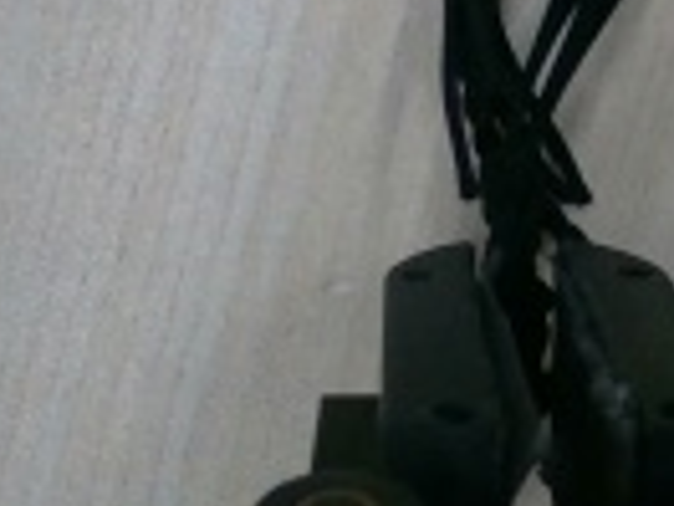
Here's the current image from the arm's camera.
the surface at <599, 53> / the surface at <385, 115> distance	2 cm
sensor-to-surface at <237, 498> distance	12 cm
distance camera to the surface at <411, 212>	11 cm
